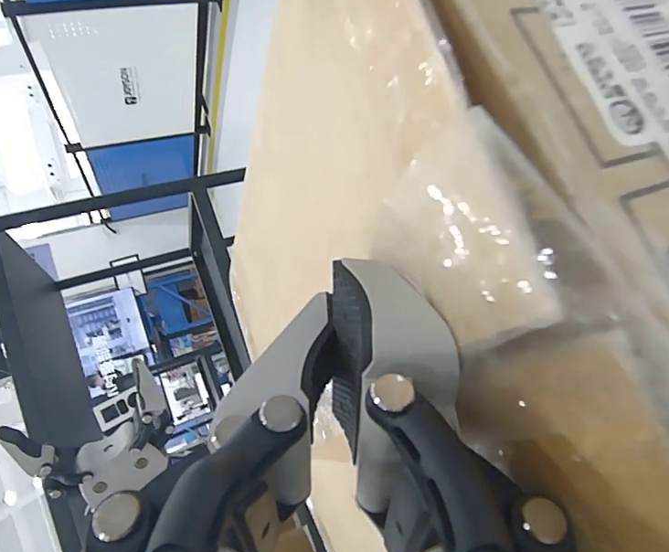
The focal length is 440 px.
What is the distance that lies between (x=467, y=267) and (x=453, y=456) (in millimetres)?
34

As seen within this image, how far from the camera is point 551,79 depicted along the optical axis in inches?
2.60

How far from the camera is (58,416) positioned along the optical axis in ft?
2.25

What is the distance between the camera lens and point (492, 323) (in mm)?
83

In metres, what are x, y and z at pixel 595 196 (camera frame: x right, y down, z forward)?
(0.038, -0.011, 0.062)

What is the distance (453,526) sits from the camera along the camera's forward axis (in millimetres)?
62

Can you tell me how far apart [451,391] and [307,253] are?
0.293ft

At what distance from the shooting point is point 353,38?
9.4 centimetres

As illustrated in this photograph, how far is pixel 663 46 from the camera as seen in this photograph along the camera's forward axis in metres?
0.08

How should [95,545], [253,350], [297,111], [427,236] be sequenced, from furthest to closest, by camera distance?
[253,350]
[297,111]
[427,236]
[95,545]

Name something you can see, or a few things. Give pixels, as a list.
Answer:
- clear tape (472, 217)

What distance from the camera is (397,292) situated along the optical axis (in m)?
0.10

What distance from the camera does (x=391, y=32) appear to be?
0.08m

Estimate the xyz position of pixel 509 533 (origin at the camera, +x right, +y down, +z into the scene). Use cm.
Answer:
(2.6, 3.8, 6.4)

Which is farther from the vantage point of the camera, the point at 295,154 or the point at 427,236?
the point at 295,154

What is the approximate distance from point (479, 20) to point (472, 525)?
0.07 metres

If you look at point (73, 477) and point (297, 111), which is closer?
point (297, 111)

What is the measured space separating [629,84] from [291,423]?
0.272ft
